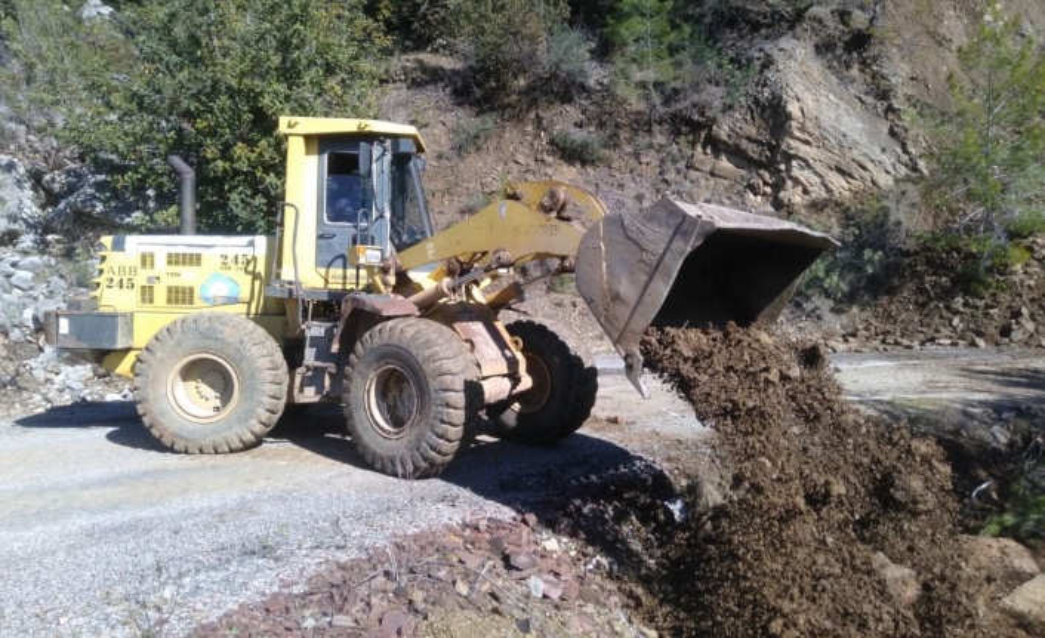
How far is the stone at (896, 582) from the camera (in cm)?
545.7
